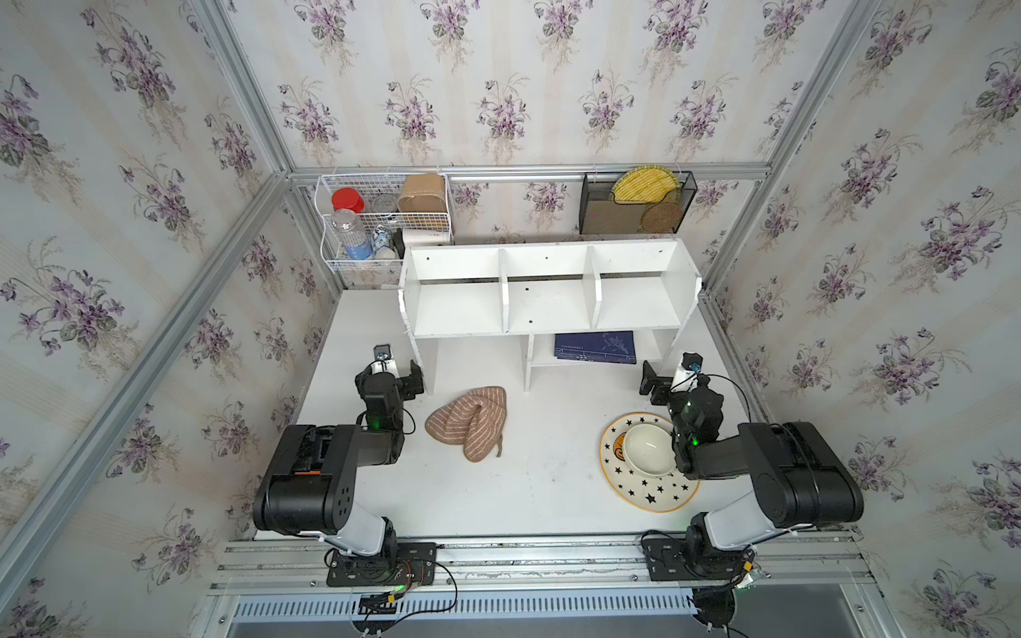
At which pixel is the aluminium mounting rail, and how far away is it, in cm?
(812, 562), 75.8 cm
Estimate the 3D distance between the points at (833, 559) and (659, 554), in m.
0.348
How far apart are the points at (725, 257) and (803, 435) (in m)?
0.794
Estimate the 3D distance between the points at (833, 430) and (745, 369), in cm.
28.9
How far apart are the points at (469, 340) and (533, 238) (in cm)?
35.1
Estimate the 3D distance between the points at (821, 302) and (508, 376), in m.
0.746
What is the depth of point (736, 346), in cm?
115.1
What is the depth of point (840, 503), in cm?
44.7
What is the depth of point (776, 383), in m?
1.003
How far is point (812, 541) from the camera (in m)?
0.787
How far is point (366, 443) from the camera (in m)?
0.595
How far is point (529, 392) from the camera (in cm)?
99.0
